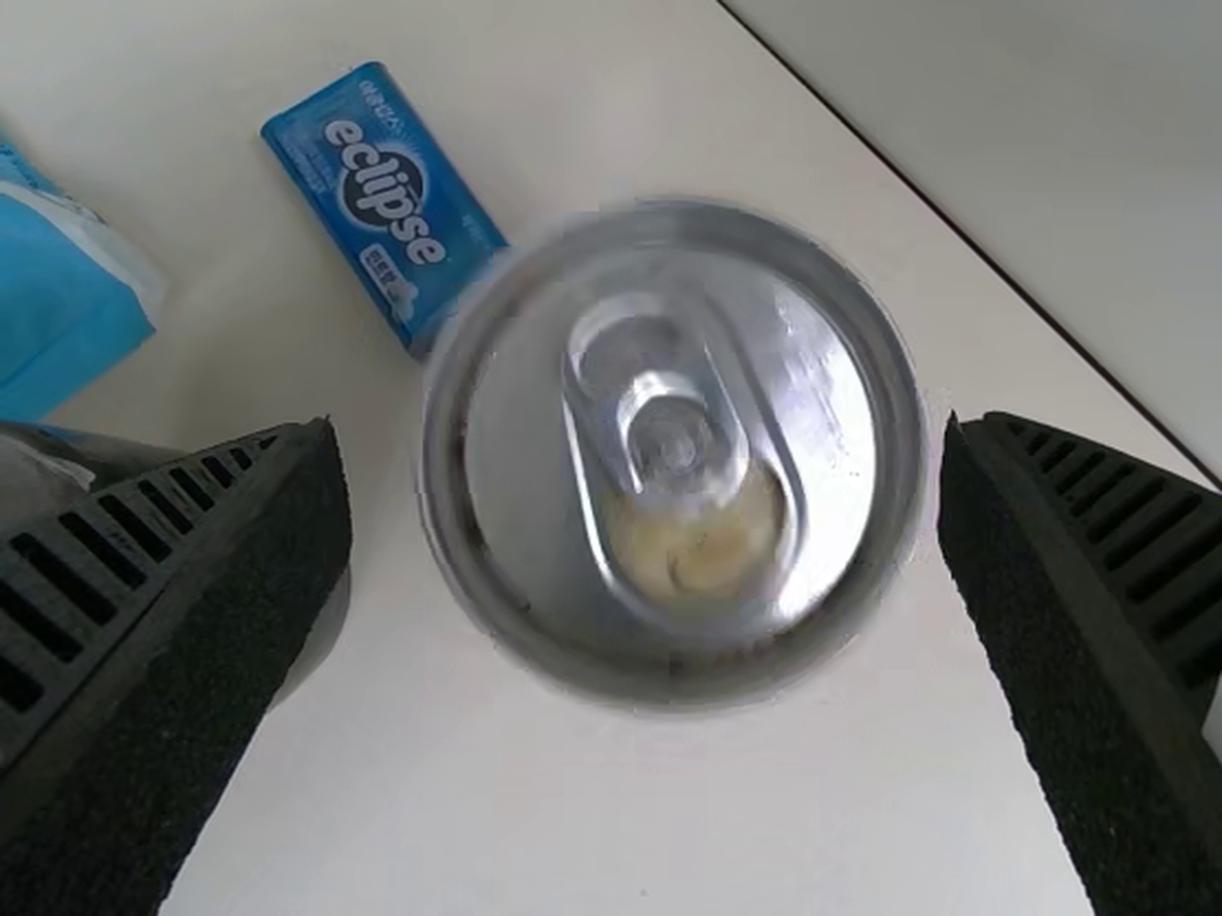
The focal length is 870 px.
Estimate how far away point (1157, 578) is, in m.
0.081
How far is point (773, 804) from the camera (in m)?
0.232
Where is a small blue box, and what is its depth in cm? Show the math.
Location: (386, 201)
Endpoints: (338, 243), (453, 166)
Apparent span = √((453 - 338)² + (243 - 166)²) = 138 px
True span ≈ 3.7 cm
Distance = focal length × true span / apparent span = 870 × 3.7 / 138 = 23.3 cm
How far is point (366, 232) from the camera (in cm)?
23.2
